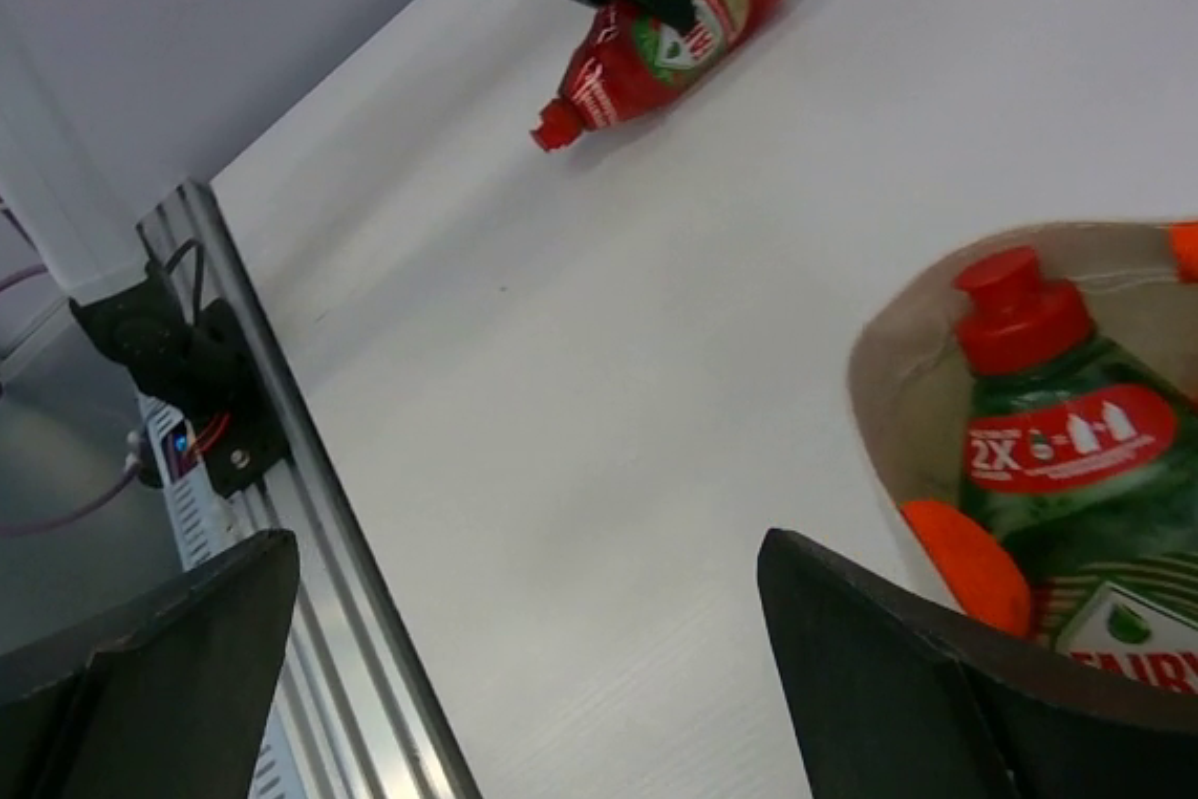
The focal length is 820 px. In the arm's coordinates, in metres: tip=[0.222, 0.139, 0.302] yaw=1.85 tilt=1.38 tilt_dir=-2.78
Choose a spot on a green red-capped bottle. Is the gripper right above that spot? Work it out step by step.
Green red-capped bottle: at (1062, 447)
Going straight down, the gripper lands at: (793, 752)
Offset right in the picture ~ 0.105 m
Offset up in the picture ~ 0.041 m
Picture right, in the arm's axes = (cos(yaw), sin(yaw)) = (cos(1.85), sin(1.85)) = (-0.276, 0.961)
Picture up, in the arm's axes = (-sin(yaw), cos(yaw)) = (-0.961, -0.276)
Move = offset right * picture right + offset up * picture up = 0.105 * (-0.276, 0.961) + 0.041 * (-0.961, -0.276) = (-0.068, 0.090) m
Goal = tip + move = (0.222, 0.139) + (-0.068, 0.090) = (0.154, 0.229) m
Length of the move = sqrt((-0.068)**2 + 0.090**2) = 0.113 m
Lined up (within 0.02 m)? 0.113 >= 0.02, so no
